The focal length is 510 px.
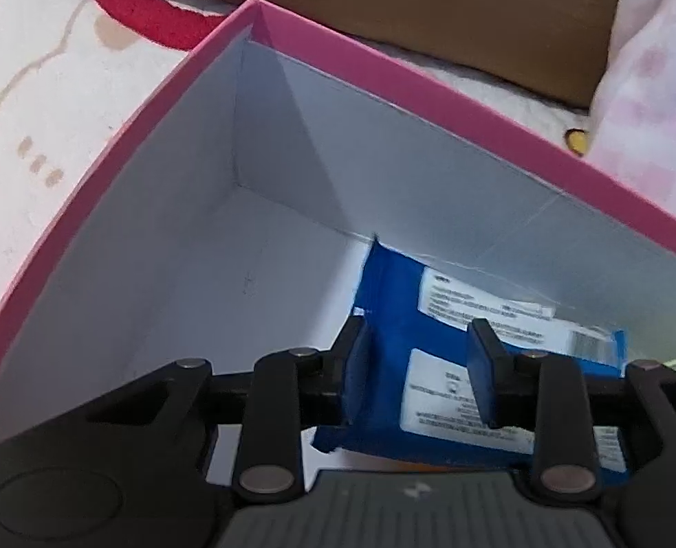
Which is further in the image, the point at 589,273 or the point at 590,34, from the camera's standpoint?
the point at 590,34

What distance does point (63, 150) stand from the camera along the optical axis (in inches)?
9.08

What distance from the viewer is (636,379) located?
0.310ft

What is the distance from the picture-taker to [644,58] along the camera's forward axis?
0.193 metres

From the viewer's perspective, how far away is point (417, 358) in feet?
0.535

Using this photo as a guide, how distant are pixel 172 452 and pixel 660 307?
0.680 ft

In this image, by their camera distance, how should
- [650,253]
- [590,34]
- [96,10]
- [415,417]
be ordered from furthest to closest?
1. [96,10]
2. [590,34]
3. [650,253]
4. [415,417]

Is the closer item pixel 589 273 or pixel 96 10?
pixel 589 273

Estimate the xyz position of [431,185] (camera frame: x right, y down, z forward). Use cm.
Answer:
(3.5, -3.3, 18.9)

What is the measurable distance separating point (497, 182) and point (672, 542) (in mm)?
143

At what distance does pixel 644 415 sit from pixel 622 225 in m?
0.106

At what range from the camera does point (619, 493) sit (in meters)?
0.063

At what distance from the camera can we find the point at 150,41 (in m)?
0.259

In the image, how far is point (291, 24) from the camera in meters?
0.148

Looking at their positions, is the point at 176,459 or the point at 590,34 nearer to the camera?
the point at 176,459

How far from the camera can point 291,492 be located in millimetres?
72

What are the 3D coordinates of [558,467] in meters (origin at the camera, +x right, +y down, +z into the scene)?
(0.032, 0.031, 0.070)

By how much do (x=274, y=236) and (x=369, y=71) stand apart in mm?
105

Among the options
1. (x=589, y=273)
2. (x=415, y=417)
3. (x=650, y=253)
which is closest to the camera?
(x=415, y=417)

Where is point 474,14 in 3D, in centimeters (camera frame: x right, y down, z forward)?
(6.9, -13.5, 23.7)

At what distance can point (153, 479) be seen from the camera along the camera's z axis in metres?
0.071

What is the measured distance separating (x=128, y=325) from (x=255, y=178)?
0.297 ft

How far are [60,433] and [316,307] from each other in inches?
6.16
